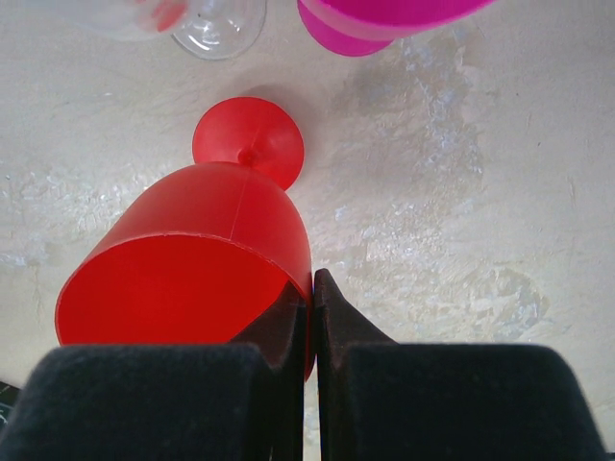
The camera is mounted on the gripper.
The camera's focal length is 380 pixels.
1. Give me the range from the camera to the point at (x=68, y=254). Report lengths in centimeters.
30.8 centimeters
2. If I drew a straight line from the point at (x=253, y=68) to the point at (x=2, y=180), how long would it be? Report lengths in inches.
8.4 inches
